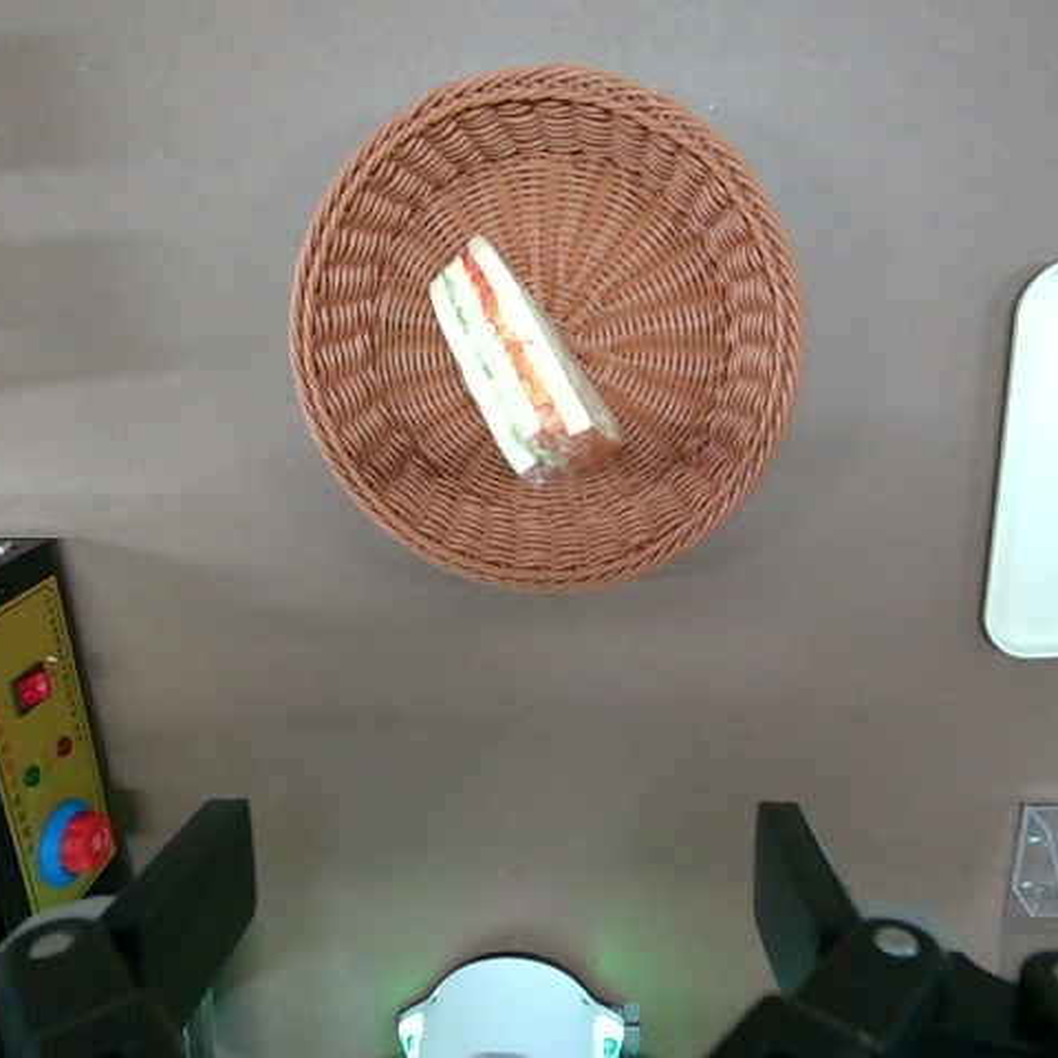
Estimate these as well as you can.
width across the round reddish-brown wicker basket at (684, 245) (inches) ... 11.4
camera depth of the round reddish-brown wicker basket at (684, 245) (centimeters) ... 50.5
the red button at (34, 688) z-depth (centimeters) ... 56.1
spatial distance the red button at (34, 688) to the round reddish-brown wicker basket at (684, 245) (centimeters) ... 50.6
